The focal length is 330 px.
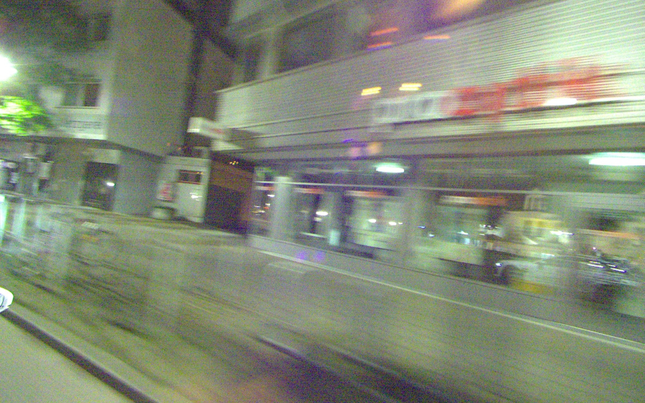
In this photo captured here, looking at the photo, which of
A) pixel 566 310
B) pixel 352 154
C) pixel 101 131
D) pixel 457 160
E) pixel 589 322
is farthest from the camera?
pixel 101 131

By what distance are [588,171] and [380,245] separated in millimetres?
4713

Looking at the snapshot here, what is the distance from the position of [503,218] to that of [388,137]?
4754mm

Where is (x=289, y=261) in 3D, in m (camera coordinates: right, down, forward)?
(-0.94, 1.34, 9.02)

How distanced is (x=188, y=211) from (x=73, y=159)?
20.9 feet

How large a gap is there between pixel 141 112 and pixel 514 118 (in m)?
18.7

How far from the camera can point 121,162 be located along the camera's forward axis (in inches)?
644

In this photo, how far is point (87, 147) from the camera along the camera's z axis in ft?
55.6

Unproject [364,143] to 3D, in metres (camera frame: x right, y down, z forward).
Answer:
(0.87, -1.37, 7.04)

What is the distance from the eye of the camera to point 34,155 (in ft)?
56.9

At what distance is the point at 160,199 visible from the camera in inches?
714

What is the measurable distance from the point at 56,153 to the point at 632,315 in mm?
23980

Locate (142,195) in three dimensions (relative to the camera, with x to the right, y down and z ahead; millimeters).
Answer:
(-9726, -785, 17745)

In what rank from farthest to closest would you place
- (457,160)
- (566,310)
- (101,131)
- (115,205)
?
(115,205) → (101,131) → (457,160) → (566,310)

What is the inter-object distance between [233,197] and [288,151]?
38.5ft

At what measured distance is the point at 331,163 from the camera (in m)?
10.2

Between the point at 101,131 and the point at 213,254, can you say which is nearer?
the point at 213,254

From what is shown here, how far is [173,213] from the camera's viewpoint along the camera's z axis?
660 inches

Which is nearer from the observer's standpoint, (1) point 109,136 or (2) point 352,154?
(2) point 352,154

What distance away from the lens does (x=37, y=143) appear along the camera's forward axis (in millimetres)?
18225

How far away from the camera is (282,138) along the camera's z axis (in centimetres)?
863

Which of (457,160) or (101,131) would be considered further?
(101,131)

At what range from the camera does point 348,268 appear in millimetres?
8645
